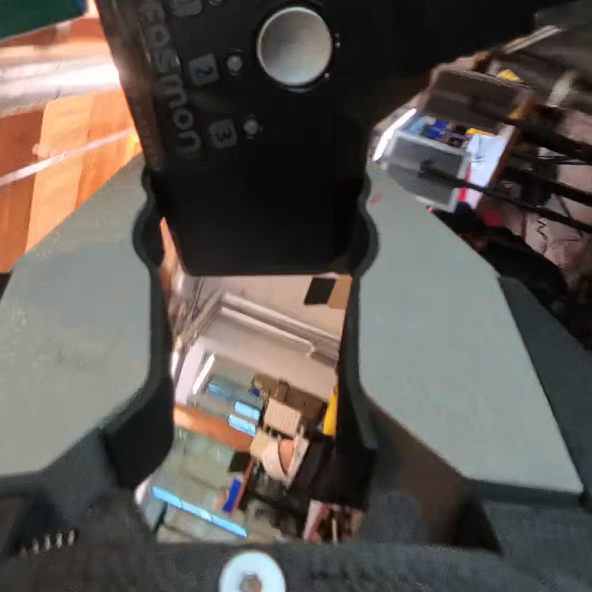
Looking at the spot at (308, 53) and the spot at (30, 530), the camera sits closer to the spot at (30, 530).
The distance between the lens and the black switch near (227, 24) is nine centimetres.
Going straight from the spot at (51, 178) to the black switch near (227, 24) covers four hundred fifty centimetres.
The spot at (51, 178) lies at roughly four hundred six centimetres from the camera.
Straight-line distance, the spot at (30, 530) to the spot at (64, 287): four centimetres.
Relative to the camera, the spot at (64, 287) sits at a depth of nine centimetres.
